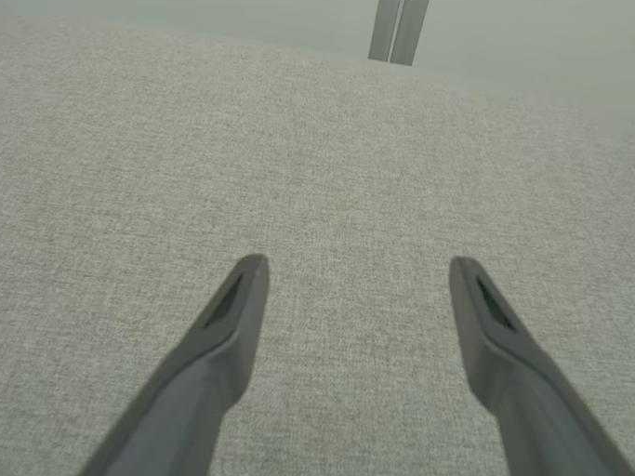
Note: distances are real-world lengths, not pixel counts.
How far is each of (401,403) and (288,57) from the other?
30.9cm

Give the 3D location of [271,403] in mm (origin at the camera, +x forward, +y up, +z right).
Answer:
(158, -58, -16)

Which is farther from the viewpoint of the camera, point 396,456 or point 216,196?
point 216,196

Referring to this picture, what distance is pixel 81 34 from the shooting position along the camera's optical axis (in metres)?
0.36

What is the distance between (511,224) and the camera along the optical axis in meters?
0.24

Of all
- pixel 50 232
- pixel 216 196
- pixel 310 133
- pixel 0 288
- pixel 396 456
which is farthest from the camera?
pixel 310 133

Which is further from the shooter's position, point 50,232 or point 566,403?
point 50,232

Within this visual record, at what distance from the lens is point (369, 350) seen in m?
0.18

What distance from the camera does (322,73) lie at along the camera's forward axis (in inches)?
14.12

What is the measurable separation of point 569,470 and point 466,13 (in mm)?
762

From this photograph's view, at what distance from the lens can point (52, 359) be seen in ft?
0.53

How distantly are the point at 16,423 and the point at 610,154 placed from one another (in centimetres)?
37.5

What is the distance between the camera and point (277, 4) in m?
0.69

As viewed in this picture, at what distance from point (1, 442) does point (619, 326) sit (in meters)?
0.24

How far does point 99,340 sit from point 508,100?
0.35m

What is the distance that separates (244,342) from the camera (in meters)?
0.09

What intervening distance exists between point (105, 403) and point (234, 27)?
26.71 inches

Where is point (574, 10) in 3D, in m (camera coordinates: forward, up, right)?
(0.677, 0.355, 0.399)

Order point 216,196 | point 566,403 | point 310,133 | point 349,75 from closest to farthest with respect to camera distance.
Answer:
point 566,403
point 216,196
point 310,133
point 349,75

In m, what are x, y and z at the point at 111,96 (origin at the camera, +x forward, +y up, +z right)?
(0.289, 0.089, -0.128)

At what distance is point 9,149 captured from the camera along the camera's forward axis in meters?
0.24

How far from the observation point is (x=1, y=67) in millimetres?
306

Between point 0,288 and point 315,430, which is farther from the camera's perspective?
point 0,288
